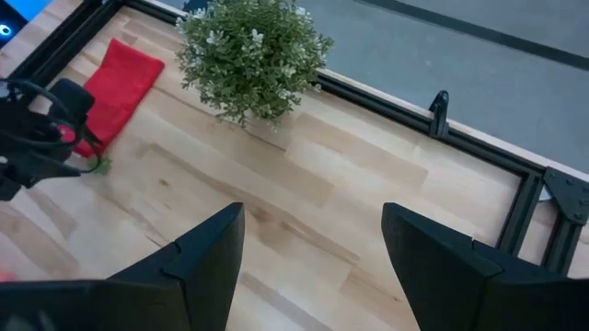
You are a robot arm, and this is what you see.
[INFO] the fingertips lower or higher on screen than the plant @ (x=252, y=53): lower
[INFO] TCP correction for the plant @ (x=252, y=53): left: 2.2 inches, then up: 2.2 inches
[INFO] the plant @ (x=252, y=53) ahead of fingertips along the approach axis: 10.5 inches
